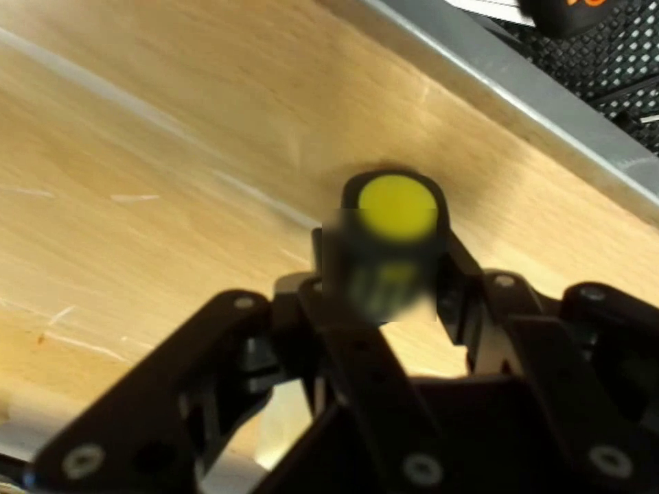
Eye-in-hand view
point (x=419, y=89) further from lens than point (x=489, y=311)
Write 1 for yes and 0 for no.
1
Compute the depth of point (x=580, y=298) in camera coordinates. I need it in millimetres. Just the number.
124
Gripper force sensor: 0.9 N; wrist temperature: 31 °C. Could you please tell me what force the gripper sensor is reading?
0.9 N
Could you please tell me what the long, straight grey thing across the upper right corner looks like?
A metal strip or edge.
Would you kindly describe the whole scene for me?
Black gripper fingers reach in from the bottom, around a dark object with a round yellow top, part of which looks blurred. Below it is a light wooden surface with pale scratches. A grey metal edge crosses the upper right, with a black patterned area and a black item with orange on it beyond.
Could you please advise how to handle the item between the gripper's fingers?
Grip it gently but steadily.
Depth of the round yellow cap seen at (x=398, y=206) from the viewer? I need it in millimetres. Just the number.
150
